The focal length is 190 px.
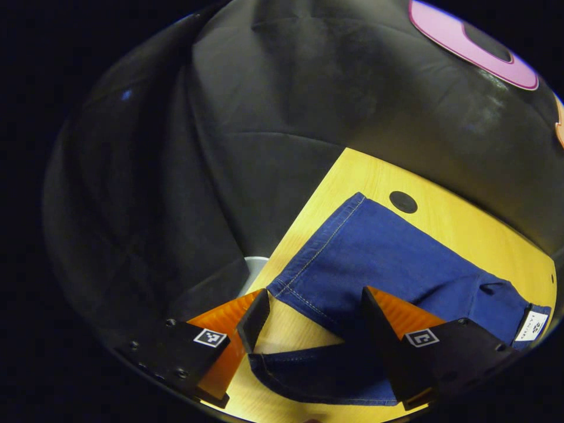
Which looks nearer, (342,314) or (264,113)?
(342,314)

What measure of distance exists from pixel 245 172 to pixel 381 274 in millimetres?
413

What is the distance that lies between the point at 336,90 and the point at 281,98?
0.377 feet

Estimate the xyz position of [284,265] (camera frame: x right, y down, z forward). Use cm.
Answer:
(0.1, 6.6, 19.4)

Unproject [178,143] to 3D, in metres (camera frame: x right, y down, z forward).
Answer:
(-0.247, -0.176, 0.363)

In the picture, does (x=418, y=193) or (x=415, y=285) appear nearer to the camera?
(x=415, y=285)

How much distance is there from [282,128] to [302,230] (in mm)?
281

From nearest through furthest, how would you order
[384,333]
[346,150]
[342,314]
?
1. [384,333]
2. [342,314]
3. [346,150]

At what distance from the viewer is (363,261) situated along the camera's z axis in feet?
0.613

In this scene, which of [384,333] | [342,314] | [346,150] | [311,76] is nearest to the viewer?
[384,333]

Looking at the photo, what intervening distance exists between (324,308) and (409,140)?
35.9 centimetres

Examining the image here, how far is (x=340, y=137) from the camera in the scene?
0.357 m

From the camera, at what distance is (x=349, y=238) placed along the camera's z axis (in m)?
0.212

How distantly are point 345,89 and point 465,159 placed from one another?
28.9cm

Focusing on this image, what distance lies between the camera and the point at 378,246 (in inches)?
7.95

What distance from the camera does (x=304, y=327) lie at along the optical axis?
0.139 m

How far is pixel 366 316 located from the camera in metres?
0.108

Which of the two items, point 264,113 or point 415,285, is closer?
point 415,285

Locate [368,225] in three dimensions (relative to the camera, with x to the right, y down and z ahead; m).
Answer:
(0.112, 0.022, 0.227)

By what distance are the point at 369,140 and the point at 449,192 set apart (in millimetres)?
236

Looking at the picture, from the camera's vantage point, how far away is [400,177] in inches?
12.82

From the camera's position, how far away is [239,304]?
0.374 ft

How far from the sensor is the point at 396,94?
22.3cm
